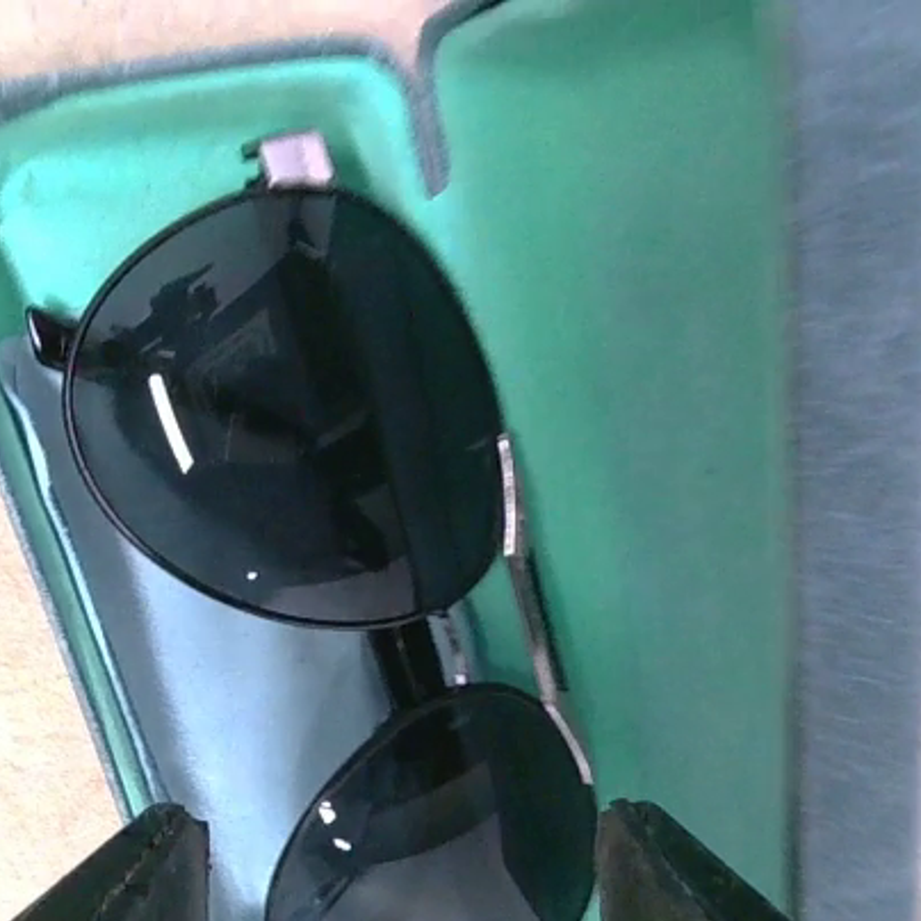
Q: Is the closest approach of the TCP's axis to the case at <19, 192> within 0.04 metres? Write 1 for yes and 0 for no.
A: 0
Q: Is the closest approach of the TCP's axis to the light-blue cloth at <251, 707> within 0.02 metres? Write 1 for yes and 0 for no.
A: 0
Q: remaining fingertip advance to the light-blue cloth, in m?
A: 0.050 metres
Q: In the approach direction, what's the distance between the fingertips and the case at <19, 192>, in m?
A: 0.053 metres
